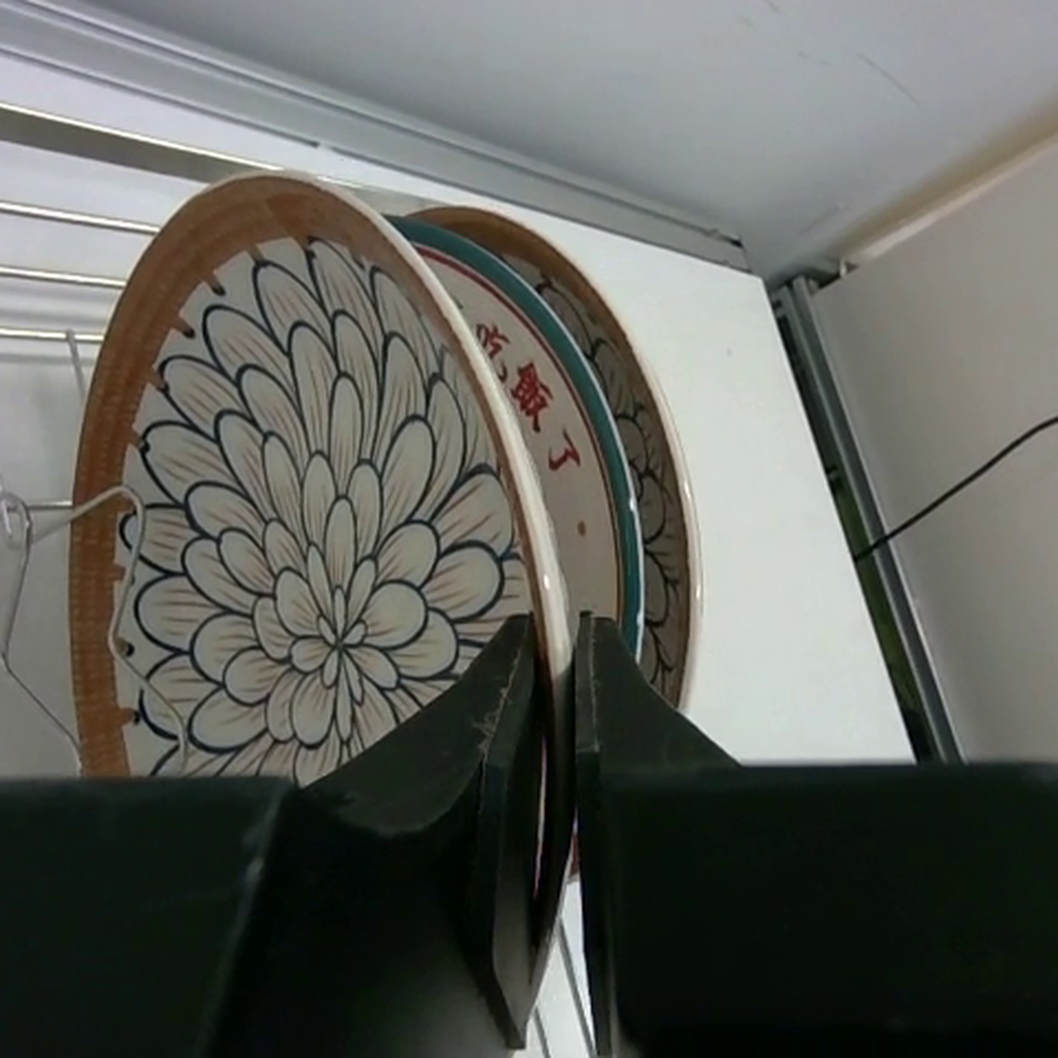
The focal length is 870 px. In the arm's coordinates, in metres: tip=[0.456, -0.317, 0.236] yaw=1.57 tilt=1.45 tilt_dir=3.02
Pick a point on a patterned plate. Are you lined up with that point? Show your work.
Patterned plate: pixel (569, 424)
Spot straight below the gripper: (134, 827)
Gap right in the image ≈ 0.020 m
Gap up in the image ≈ 0.068 m
Image right, in the arm's axes = (cos(yaw), sin(yaw)) = (cos(1.57), sin(1.57)) = (0.001, 1.000)
Image up, in the arm's axes = (-sin(yaw), cos(yaw)) = (-1.000, 0.001)
Move = gap right × image right + gap up × image up = 0.020 × (0.001, 1.000) + 0.068 × (-1.000, 0.001) = (-0.068, 0.020) m
Target = tip + move = (0.456, -0.317) + (-0.068, 0.020) = (0.388, -0.297) m
Distance to move = √((-0.068)² + 0.020²) = 0.071 m
Lined up (within 0.02 m)? 0.071 ≥ 0.02, so no
